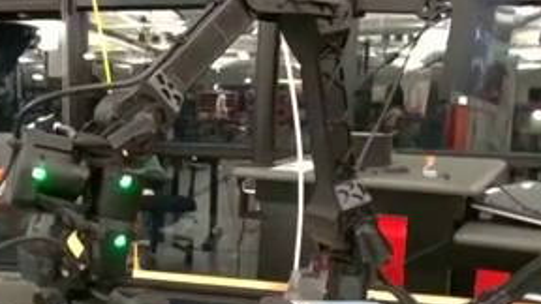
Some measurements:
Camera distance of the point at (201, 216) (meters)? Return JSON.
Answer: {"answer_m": 3.681}
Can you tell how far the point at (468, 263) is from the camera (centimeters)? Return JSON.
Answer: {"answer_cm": 107.6}
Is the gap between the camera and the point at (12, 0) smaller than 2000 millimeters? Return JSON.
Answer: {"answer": false}
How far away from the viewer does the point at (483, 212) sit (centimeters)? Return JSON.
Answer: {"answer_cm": 116.9}
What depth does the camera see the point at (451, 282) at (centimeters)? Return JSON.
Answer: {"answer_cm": 109.5}
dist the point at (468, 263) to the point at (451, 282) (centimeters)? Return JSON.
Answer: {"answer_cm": 4.7}
